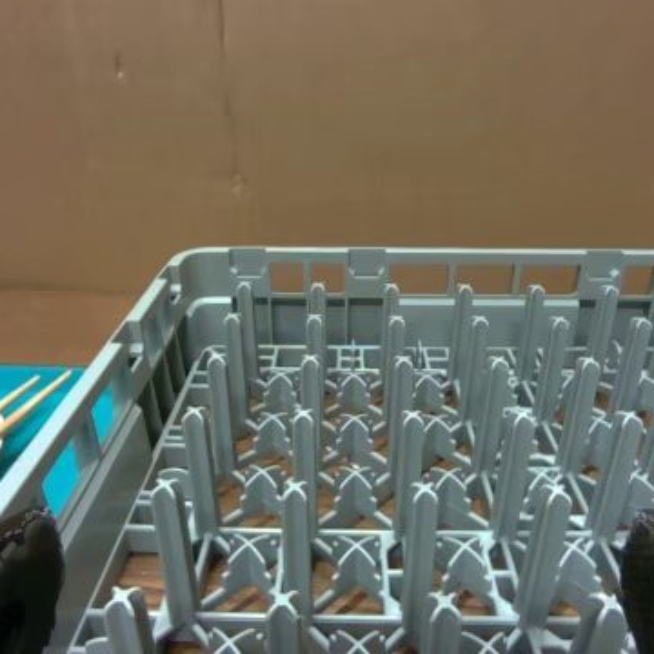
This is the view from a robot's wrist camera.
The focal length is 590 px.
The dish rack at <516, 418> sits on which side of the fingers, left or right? Right
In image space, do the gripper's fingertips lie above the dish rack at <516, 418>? No
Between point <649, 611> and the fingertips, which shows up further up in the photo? The fingertips
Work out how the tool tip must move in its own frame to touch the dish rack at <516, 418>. Right: 8.2 cm, down: 8.5 cm and forward: 16.3 cm
